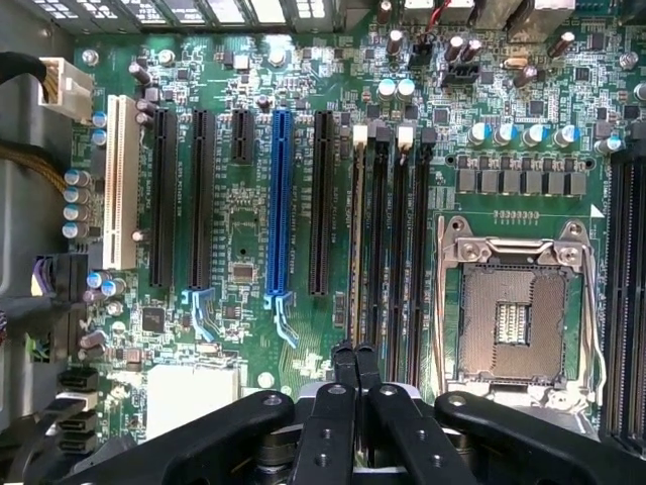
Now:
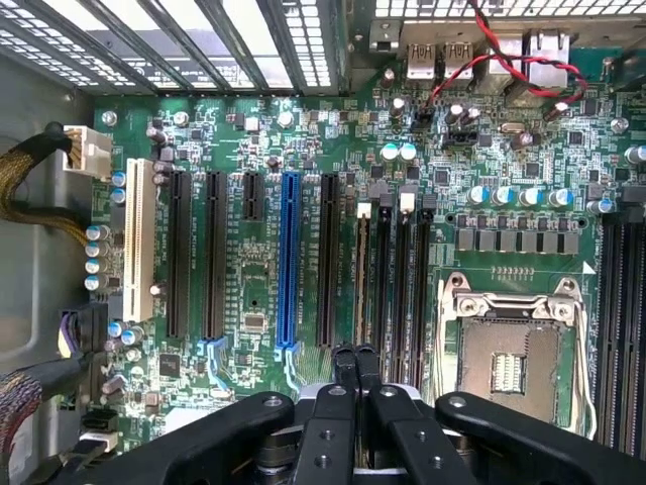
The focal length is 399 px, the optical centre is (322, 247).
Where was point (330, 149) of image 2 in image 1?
[324, 88]
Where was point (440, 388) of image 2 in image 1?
[441, 340]
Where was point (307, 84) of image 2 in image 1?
[300, 15]
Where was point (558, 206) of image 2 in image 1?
[564, 146]
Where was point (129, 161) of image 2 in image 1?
[110, 98]
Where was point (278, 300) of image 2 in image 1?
[268, 248]
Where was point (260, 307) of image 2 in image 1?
[250, 256]
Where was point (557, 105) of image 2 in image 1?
[564, 36]
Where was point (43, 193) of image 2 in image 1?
[18, 132]
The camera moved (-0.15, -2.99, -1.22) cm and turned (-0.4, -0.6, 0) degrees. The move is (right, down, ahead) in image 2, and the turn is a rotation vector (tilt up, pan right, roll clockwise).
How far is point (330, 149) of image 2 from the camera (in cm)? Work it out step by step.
In image 1: (324, 88)
Lens distortion: small
Without the rotation = (324, 88) rotated by (0.4, 0.6, 0) degrees = (328, 85)
Parallax in y = 85 − 149 = -64 px
Pixels from centre = 85 − 247 = -162 px
Depth = (focal length × move down − pixels from centre × move ahead) / parallax = (399 × (-2.99) − (-162) × (-1.22)) / (-64) = (-1193.01 − 197.64) / (-64) = -1390.65 / (-64) = 21.7 cm
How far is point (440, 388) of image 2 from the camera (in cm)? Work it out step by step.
In image 1: (441, 340)
Lens distortion: small
Without the rotation = (441, 340) rotated by (0.4, 0.6, 0) degrees = (445, 337)
Parallax in y = 337 − 388 = -51 px
Pixels from centre = 337 − 247 = 90 px
Depth = (focal length × move down − pixels from centre × move ahead) / parallax = (399 × (-2.99) − 90 × (-1.22)) / (-51) = (-1193.01 − (-109.8)) / (-51) = -1083.21 / (-51) = 21.2 cm
